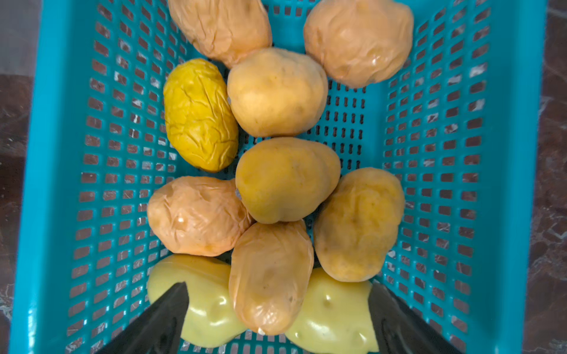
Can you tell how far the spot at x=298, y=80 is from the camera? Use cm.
15.0 centimetres
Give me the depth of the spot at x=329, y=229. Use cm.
15.5 centimetres
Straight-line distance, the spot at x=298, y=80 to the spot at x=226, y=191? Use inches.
3.8 inches
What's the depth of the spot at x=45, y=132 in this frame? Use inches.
4.1 inches
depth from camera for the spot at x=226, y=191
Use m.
0.159 metres
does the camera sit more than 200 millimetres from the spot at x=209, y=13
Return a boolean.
false
